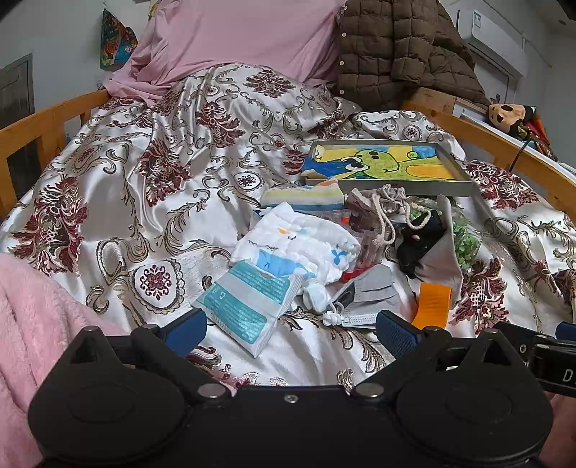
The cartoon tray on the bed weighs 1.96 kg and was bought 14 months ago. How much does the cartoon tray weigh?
The cartoon tray weighs 1.96 kg.
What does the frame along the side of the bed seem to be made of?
Light-coloured wood
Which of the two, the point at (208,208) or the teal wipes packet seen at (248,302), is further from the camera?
The point at (208,208)
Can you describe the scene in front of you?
You are looking at a bed with patterned bedding, where a loose pile of small items such as packets, cloths and cords lies in the middle next to a tray with a cartoon picture. Pink fabric and a dark quilted item are at the far end, with an air conditioner on the wall behind. Your black gripper parts are along the bottom of the view.
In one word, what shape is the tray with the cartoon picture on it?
Rectangular
